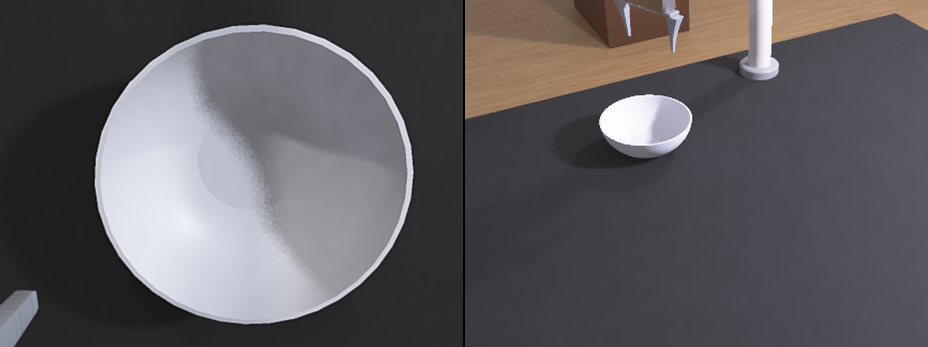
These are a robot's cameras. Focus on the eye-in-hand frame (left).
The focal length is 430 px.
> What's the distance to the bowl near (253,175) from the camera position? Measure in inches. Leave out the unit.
11.7
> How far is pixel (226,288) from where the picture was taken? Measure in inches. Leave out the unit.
11.2
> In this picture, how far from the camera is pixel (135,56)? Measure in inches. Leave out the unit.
10.8
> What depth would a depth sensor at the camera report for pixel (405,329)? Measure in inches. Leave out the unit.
13.5
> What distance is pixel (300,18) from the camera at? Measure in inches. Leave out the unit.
10.5
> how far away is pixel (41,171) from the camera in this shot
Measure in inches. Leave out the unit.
11.8
